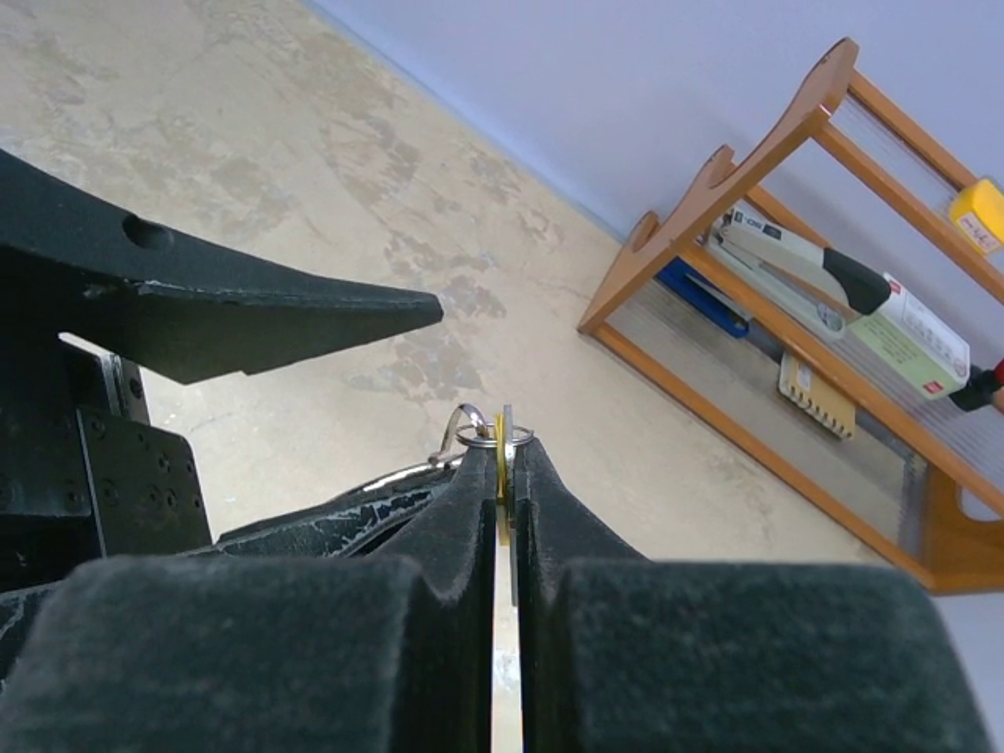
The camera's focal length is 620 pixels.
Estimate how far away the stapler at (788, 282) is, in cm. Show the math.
True size ≈ 5.4 cm
Edge pixels: (776, 304), (810, 243)
Size in pixels = √((810 − 776)² + (304 − 243)²) = 70 px
Distance = focal length × true size ÷ size in pixels = 620 × 5.4 ÷ 70 = 47.8 cm
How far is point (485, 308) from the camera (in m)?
0.587
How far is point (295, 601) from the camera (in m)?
0.033
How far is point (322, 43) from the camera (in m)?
0.650
